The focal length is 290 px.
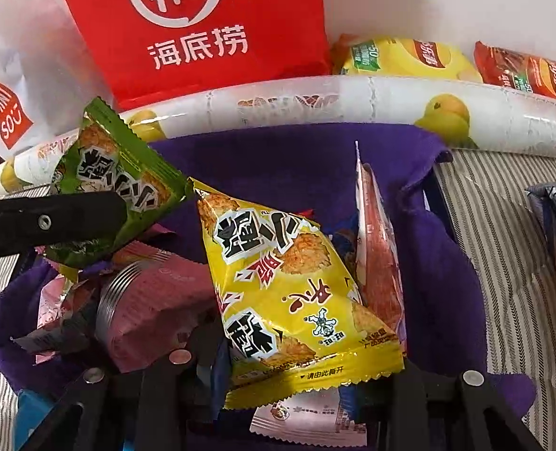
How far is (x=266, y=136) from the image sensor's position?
209 mm

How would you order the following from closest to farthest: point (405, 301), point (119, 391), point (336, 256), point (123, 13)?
point (119, 391) → point (336, 256) → point (405, 301) → point (123, 13)

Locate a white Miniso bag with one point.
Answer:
[3, 94]

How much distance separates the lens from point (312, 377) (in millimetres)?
74

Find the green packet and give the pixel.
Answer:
(112, 170)

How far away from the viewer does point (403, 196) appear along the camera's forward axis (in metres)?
0.169

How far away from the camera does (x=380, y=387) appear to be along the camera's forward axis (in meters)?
0.067

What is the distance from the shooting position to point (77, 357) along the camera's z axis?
5.15 inches

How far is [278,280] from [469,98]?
0.685 ft

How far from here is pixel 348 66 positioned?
0.767 ft

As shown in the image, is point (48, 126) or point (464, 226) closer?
point (464, 226)

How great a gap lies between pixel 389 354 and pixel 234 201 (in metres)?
0.070

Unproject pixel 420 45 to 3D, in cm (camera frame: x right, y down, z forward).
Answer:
(14.7, -18.9, 23.6)

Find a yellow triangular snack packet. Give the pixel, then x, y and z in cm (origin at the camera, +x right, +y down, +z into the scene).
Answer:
(278, 284), at (0.0, 1.7, 8.5)

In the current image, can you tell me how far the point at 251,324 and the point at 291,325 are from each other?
0.013 m

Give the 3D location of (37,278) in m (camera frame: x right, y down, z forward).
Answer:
(-0.205, 0.044, 0.182)

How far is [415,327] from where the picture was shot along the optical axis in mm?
134

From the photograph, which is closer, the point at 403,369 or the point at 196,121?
the point at 403,369

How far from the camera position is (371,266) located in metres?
0.127

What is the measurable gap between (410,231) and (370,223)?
0.152 ft
